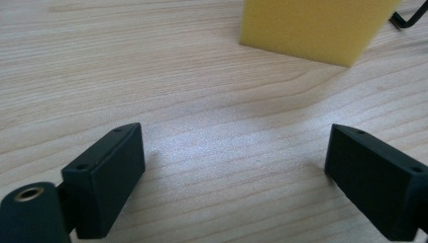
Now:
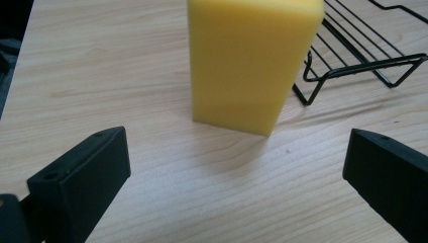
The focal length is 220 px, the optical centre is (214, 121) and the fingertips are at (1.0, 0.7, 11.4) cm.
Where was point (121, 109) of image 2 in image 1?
[141, 28]
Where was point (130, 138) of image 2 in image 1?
[154, 62]
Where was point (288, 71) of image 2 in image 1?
out of view
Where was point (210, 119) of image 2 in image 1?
[265, 45]
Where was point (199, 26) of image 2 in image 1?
out of view
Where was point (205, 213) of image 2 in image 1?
[264, 165]
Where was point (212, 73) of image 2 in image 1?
out of view
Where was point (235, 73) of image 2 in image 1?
out of view
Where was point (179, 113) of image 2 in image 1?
[219, 35]
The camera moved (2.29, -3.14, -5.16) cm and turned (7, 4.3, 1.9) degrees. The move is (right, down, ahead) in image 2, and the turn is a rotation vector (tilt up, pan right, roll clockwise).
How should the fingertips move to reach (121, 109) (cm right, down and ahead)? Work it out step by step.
Same point in image 1: (141, 28)
Lens distortion: small
Corrected for the turn = (141, 28) rotated by (-7, -4.3, -1.9) degrees = (123, 59)
Parallax in y = 59 − 109 = -50 px
Pixels from centre = 59 − 121 = -62 px
Depth = (focal length × move down − pixels from centre × move ahead) / parallax = (220 × (-3.14) − (-62) × (-5.16)) / (-50) = (-690.8 − 319.92) / (-50) = -1010.72 / (-50) = 20.2 cm
Right of the camera = (x − centre x) × depth / focal length = (121 − 214) × 20.2 / 220 = -8.5 cm
Down from the camera = (y − centre y) × depth / focal length = (109 − 121) × 20.2 / 220 = -1.1 cm
Offset = (right, down, depth) − fingertips = (-8.5, -1.1, 20.2) − (1.0, 0.7, 11.4) = (-9.5, -1.8, 8.8) cm
If I closed now, would that point be between the fingertips? no
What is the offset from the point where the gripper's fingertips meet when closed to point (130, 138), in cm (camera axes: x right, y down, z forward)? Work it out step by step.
Same point in image 1: (154, 62)
Lens distortion: small
Corrected for the turn = (154, 62) rotated by (-7, -4.3, -1.9) degrees = (136, 91)
Parallax in y = 91 − 138 = -47 px
Pixels from centre = 91 − 121 = -30 px
Depth = (focal length × move down − pixels from centre × move ahead) / parallax = (220 × (-3.14) − (-30) × (-5.16)) / (-47) = (-690.8 − 154.8) / (-47) = -845.6 / (-47) = 18.0 cm
Right of the camera = (x − centre x) × depth / focal length = (130 − 214) × 18.0 / 220 = -6.9 cm
Down from the camera = (y − centre y) × depth / focal length = (138 − 121) × 18.0 / 220 = 1.4 cm
Offset = (right, down, depth) − fingertips = (-6.9, 1.4, 18.0) − (1.0, 0.7, 11.4) = (-7.9, 0.7, 6.6) cm
If I closed now, would that point be between the fingertips? no
